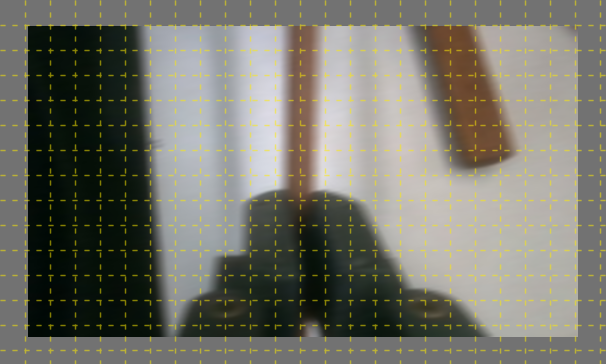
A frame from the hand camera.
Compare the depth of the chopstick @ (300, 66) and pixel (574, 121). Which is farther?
From the camera's viewpoint, the farther of the chopstick @ (300, 66) and pixel (574, 121) is pixel (574, 121).
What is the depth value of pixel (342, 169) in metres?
The camera depth at pixel (342, 169) is 0.163 meters.
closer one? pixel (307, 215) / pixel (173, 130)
Out of pixel (307, 215) and pixel (173, 130), closest to the camera is pixel (307, 215).
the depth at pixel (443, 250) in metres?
Looking through the camera, pixel (443, 250) is about 0.164 meters away.
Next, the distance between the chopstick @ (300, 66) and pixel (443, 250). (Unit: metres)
The distance separating the chopstick @ (300, 66) and pixel (443, 250) is roughly 0.098 meters.
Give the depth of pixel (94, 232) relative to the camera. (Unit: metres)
The range from the camera to pixel (94, 232) is 0.195 meters.
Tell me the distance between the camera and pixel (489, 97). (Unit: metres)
The z-distance from the camera to pixel (489, 97) is 0.159 meters.
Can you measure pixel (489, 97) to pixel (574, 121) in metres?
Taking depth into account, pixel (489, 97) and pixel (574, 121) are 0.038 meters apart.
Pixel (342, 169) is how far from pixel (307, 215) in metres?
From pixel (307, 215) to pixel (342, 169) it is 0.070 meters.
